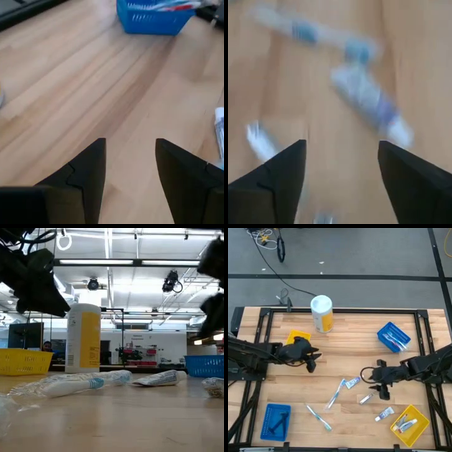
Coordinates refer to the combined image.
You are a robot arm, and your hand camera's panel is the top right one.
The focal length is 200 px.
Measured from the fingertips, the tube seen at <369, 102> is 8 cm away.
